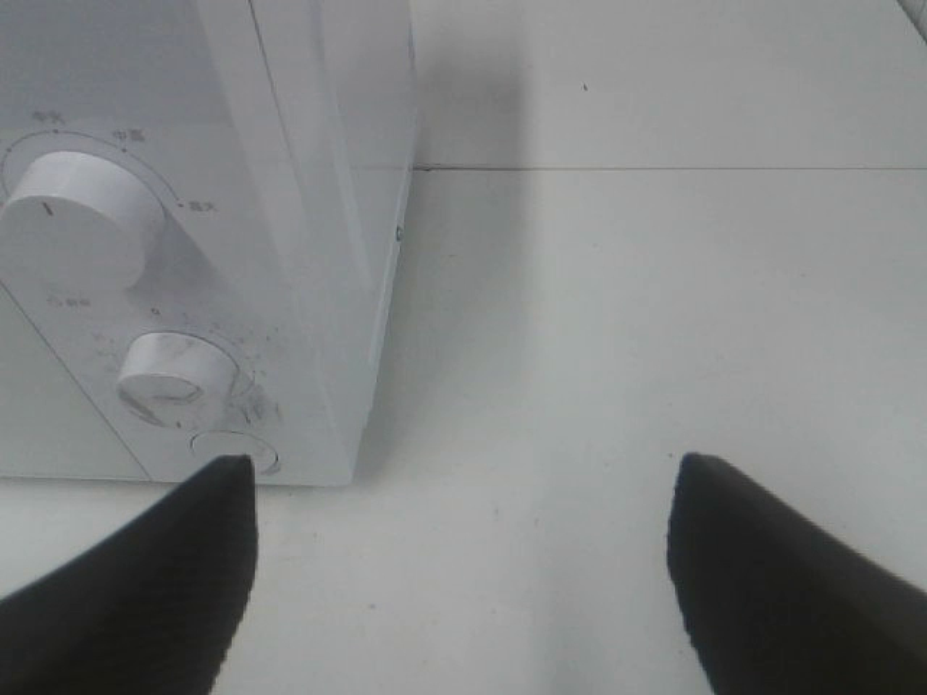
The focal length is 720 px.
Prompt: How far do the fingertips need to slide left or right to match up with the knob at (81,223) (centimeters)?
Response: 9.6 cm to the left

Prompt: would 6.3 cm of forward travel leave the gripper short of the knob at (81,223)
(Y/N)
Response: Y

